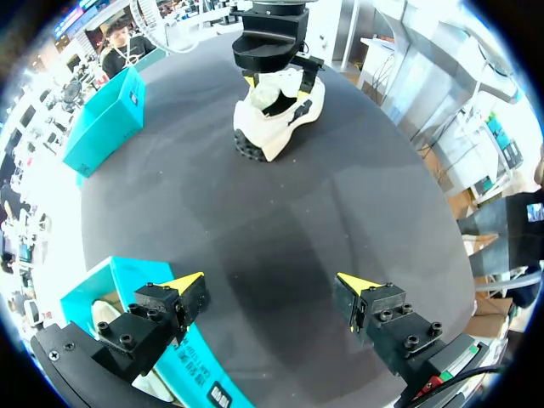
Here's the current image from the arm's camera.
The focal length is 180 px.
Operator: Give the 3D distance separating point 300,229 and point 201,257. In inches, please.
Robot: approx. 7.0in
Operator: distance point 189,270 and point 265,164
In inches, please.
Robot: approx. 9.7in
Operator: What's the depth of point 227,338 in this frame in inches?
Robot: approx. 9.7in
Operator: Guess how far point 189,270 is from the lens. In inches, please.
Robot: approx. 11.2in
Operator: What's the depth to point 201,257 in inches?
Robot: approx. 11.5in
